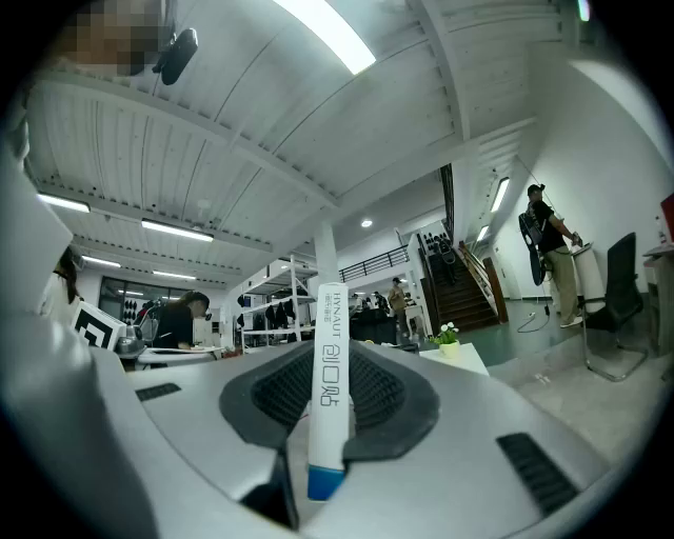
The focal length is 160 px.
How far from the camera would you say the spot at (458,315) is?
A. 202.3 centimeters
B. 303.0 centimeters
B
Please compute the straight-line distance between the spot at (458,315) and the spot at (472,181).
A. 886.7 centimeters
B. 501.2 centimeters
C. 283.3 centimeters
C
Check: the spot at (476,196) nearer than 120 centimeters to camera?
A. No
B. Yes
A
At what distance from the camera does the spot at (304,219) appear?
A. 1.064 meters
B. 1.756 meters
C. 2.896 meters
C
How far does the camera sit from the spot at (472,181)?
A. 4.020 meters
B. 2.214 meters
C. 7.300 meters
B
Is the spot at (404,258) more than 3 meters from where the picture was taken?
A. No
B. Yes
B
